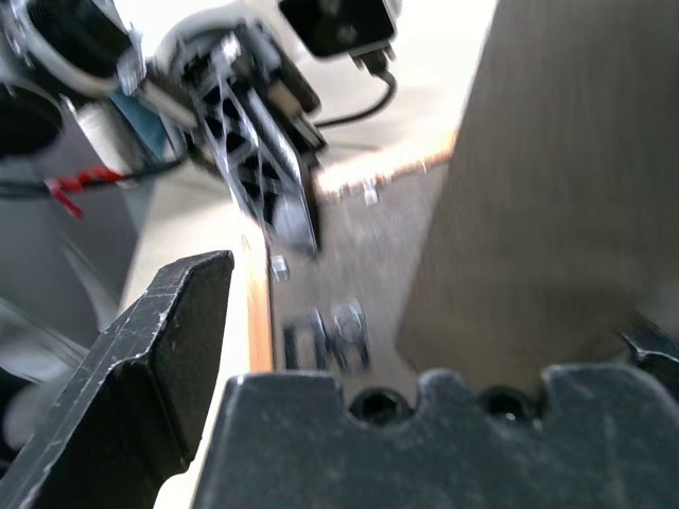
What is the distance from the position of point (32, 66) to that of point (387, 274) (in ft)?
0.791

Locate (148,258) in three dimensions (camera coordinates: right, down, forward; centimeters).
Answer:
(-12.6, 0.3, 28.3)

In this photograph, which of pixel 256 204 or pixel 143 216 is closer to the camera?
pixel 256 204

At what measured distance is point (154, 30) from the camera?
17.3cm

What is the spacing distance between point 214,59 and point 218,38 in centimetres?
1.3

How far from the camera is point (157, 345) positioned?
61 millimetres

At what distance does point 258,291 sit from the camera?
5.60 inches

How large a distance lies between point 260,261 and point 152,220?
0.657 feet

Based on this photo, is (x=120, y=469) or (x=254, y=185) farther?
(x=254, y=185)

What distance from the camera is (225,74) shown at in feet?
0.492

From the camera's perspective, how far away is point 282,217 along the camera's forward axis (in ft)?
0.474

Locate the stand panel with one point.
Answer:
[541, 180]

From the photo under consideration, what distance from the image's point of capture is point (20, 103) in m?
0.239

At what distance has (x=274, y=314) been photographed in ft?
0.455

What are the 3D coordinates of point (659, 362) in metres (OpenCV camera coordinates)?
(0.050, 0.016, 0.063)

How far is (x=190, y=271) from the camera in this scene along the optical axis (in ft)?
0.256

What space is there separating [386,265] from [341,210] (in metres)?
0.026
